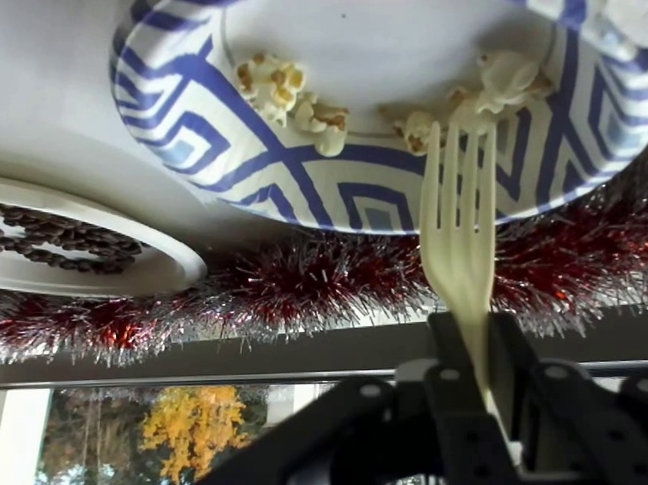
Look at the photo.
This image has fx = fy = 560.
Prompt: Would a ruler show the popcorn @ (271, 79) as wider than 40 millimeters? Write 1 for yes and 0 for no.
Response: 0

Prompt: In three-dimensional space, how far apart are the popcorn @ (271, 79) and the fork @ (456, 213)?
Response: Around 71 millimeters

